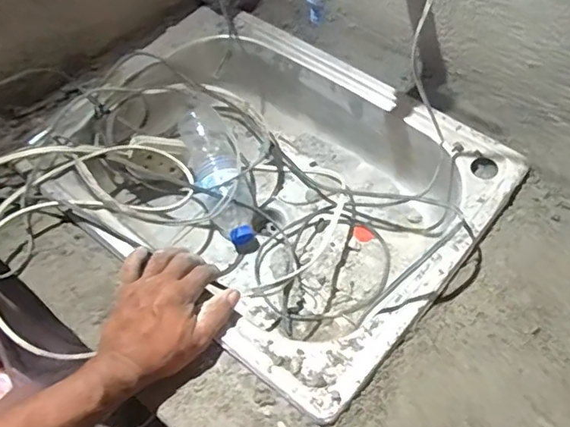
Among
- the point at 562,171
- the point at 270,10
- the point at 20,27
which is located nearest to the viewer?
the point at 562,171

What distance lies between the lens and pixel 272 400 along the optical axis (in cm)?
52.7

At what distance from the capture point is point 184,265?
1.930 ft

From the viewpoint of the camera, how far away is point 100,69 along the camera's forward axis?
0.83 m

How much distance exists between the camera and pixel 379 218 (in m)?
0.77

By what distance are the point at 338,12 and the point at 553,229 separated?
16.95 inches

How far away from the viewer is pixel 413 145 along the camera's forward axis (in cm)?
72.1

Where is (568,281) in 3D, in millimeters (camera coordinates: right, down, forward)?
(291, 70, 565)

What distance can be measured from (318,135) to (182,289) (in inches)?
15.41

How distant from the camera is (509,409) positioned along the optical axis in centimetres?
50.2

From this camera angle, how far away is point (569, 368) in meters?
0.52

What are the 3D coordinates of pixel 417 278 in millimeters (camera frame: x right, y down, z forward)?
(137, 68, 575)

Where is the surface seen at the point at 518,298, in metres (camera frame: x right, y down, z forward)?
(0.237, 0.086, 0.561)

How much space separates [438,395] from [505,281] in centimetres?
14.3

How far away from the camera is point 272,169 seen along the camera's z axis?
834 mm

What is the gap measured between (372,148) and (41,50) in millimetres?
458

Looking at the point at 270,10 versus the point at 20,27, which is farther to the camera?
the point at 270,10

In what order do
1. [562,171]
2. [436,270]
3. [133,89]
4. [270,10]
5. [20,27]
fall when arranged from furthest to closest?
[270,10], [133,89], [20,27], [562,171], [436,270]

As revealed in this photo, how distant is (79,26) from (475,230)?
57.2cm

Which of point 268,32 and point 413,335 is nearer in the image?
point 413,335

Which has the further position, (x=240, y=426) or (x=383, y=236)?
(x=383, y=236)

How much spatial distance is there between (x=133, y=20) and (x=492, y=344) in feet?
2.12

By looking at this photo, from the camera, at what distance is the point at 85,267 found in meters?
0.63
